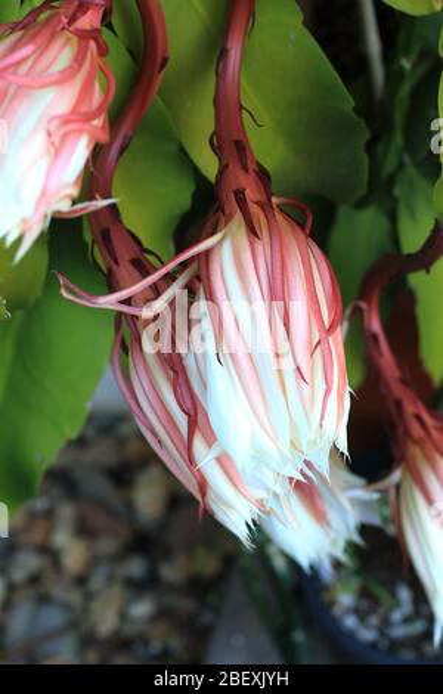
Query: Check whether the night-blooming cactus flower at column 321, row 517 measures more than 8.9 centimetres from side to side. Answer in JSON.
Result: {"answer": false}
